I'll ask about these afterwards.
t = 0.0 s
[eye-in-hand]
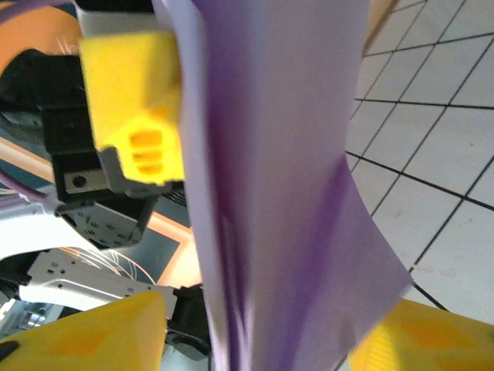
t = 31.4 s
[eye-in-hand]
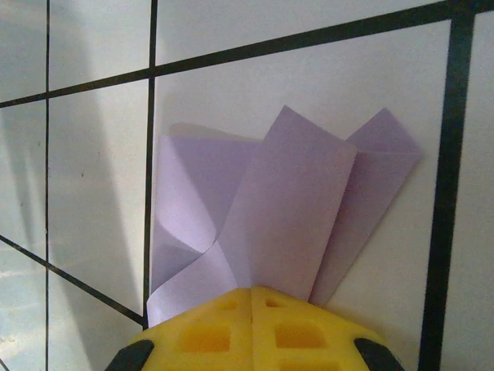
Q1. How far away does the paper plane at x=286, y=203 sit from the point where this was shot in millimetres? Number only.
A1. 86

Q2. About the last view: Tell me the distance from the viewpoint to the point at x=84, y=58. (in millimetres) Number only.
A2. 156

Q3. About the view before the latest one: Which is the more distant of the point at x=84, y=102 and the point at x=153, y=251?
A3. point at x=153, y=251

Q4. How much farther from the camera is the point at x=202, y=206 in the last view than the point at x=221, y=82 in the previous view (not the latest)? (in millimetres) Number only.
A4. 39

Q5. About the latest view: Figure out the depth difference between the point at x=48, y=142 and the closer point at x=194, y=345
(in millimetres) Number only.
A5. 112

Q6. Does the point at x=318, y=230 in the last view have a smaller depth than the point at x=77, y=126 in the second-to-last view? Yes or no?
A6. Yes

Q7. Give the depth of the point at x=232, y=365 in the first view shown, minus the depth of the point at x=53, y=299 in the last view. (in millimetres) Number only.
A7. -106

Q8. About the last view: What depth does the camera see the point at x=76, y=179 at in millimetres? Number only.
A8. 164

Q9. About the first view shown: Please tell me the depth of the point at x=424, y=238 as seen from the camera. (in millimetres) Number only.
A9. 340

